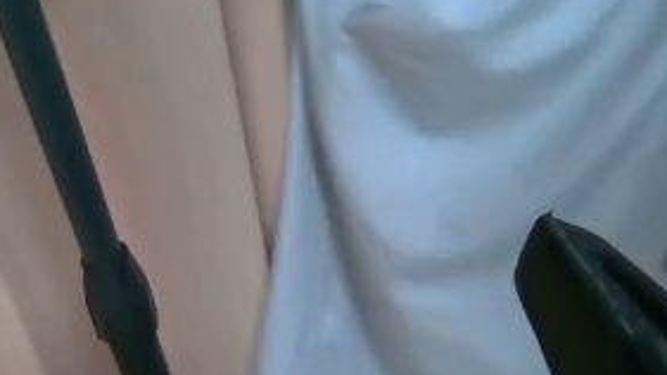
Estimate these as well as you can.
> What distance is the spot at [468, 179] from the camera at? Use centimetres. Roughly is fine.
55 centimetres
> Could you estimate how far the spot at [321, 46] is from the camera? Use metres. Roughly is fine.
0.48 metres
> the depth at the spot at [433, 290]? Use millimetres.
606 millimetres
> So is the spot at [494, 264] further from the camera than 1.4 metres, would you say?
No
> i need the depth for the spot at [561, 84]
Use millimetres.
473 millimetres
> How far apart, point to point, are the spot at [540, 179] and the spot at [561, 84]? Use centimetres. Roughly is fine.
8 centimetres
